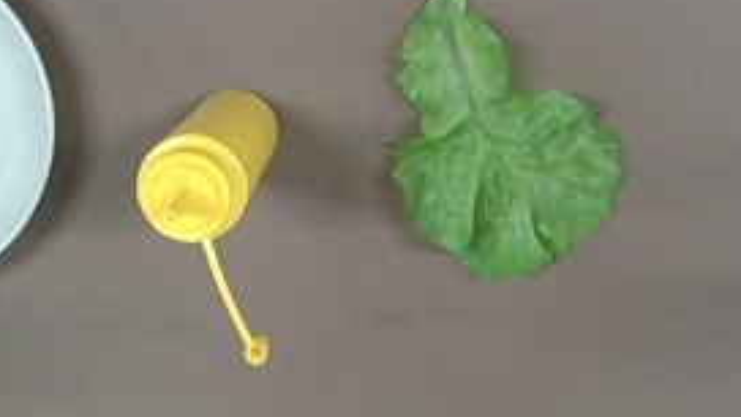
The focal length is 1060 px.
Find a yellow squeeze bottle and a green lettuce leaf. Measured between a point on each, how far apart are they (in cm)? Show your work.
Yellow squeeze bottle: at (202, 173), depth: about 43.8 cm
Green lettuce leaf: at (510, 173), depth: about 57.6 cm
Offset in the image plane: about 14.4 cm
Depth offset = 57.6 - 43.8 = 13.8 cm
Total distance = sqrt(offset in the image plane^2 + depth offset^2) = sqrt(14.4^2 + 13.8^2) = 19.9 cm
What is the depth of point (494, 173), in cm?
57.6
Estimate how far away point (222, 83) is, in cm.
58.4
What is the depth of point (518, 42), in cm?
57.9
